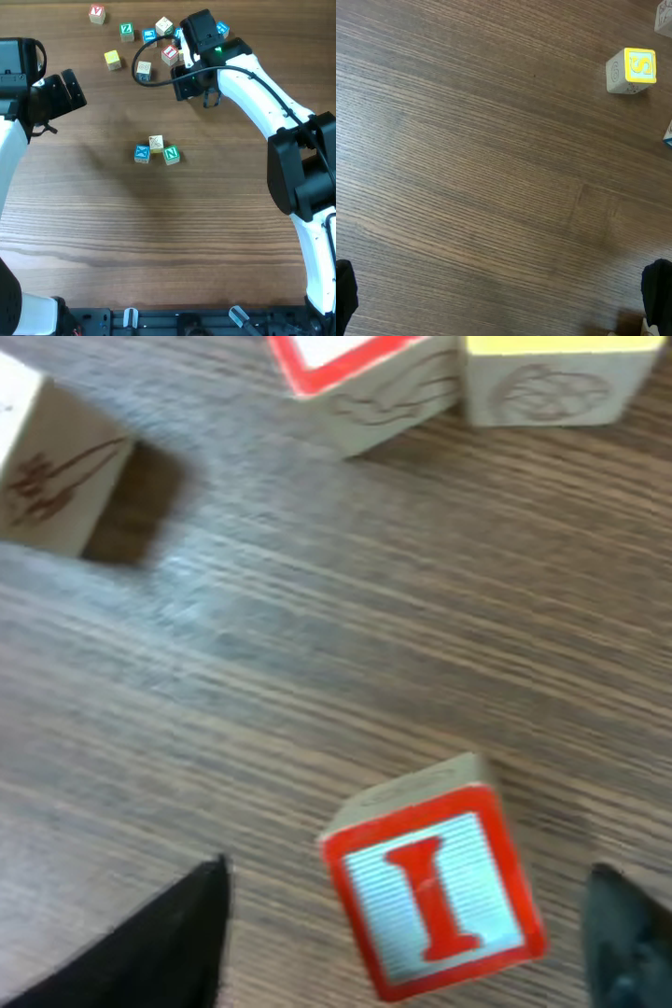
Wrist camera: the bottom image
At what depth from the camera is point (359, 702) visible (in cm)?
12.7

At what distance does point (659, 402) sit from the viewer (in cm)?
11.1

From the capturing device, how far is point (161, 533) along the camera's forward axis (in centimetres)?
13.5

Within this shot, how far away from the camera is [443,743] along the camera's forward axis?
12.3 cm

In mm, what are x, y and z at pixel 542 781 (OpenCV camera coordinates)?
(42, 22, 119)

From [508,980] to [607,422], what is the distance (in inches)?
4.52

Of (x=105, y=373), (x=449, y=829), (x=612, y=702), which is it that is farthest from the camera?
(x=105, y=373)

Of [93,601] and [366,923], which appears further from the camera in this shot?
[93,601]

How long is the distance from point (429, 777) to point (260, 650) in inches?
1.79

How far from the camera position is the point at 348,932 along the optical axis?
0.129m

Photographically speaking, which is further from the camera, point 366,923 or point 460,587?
point 460,587

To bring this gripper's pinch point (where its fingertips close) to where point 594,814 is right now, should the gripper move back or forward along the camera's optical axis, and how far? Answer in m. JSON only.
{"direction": "forward", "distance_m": 0.023}

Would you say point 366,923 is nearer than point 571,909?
Yes

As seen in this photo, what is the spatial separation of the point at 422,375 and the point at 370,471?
26mm

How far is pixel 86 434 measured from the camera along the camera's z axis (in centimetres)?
12.1

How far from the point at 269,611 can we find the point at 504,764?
58 mm

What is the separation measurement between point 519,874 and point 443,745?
0.037 m

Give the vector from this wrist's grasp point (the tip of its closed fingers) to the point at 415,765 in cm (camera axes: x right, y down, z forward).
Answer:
(0.6, -1.5, 3.0)

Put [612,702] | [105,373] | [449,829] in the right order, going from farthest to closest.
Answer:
[105,373] > [612,702] > [449,829]

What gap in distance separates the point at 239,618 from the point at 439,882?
69 mm

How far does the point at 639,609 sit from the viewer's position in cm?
11.4

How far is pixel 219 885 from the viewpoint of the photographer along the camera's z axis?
9.2 centimetres

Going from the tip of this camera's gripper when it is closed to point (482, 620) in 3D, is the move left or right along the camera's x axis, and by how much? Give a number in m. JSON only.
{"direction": "right", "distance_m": 0.019}

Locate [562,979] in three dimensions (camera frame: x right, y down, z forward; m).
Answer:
(0.047, 0.063, 0.119)

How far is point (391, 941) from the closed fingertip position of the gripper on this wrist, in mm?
9

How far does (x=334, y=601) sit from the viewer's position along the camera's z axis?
12.7 centimetres

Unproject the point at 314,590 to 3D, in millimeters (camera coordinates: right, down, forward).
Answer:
(-4, -17, 128)
